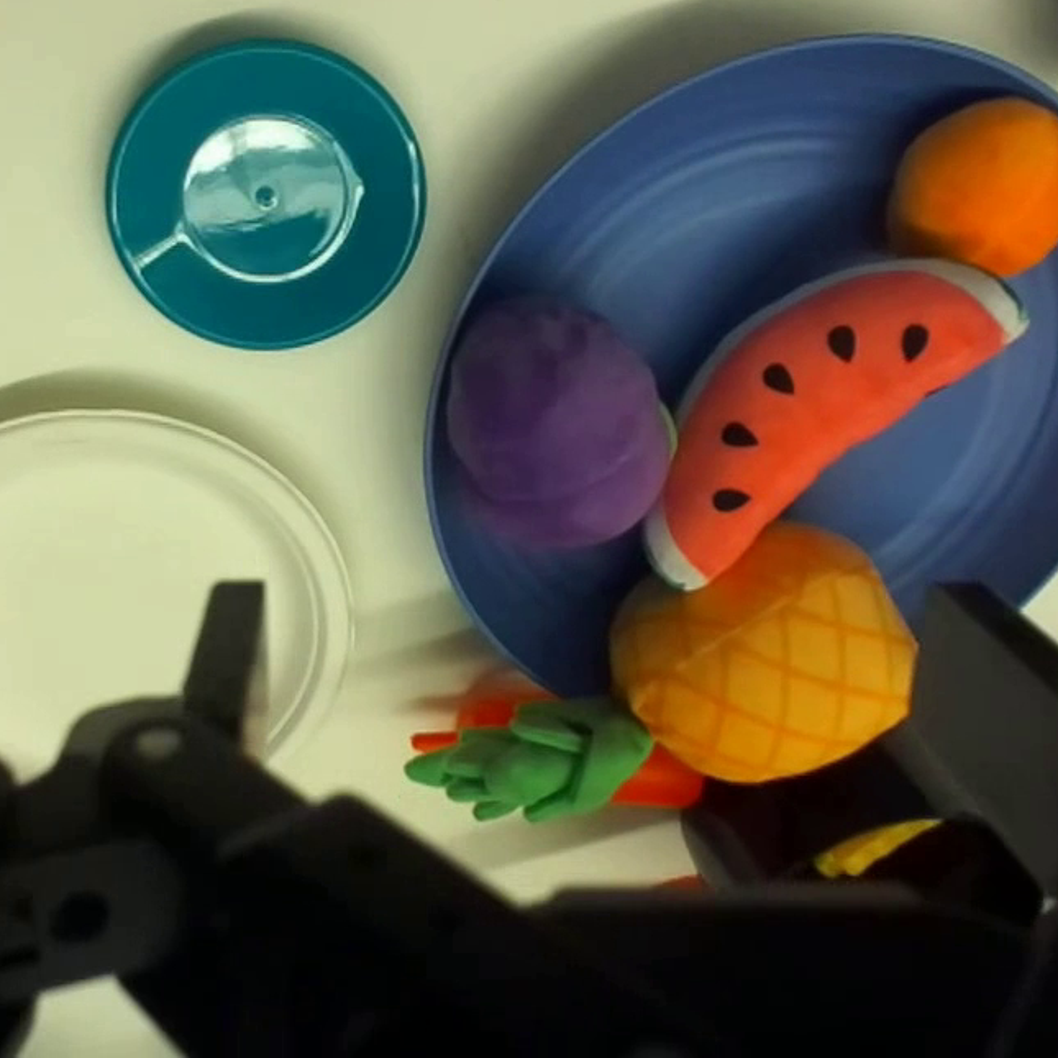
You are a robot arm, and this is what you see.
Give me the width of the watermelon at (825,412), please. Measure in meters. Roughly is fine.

Roughly 0.05 m.

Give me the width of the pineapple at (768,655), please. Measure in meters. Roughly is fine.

Roughly 0.09 m.

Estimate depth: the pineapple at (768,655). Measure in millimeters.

Roughly 401 mm.

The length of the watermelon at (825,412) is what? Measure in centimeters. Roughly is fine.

About 12 cm.

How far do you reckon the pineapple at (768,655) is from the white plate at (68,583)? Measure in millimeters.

246 mm

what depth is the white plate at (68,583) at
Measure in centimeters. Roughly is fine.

The white plate at (68,583) sits about 44 cm away.

